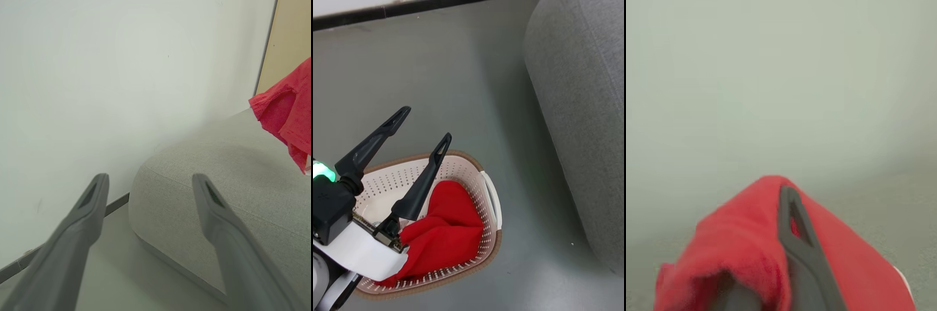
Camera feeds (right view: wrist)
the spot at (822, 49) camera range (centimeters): 65.8
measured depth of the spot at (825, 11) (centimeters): 63.1
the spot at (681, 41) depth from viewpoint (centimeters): 54.5
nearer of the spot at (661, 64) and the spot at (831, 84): spot at (661, 64)
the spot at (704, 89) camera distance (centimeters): 59.1
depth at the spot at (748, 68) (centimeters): 60.9
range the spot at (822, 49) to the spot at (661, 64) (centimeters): 29.3
